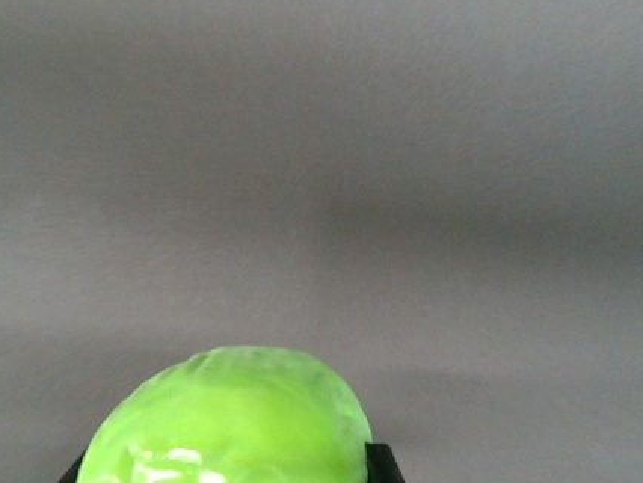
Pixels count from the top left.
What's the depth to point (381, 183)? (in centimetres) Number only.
26.6
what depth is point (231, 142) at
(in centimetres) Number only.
26.3
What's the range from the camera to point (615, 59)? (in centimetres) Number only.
27.6
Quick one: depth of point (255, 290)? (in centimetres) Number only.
26.0
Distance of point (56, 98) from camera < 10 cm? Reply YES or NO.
NO
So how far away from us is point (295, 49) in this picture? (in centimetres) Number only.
26.8
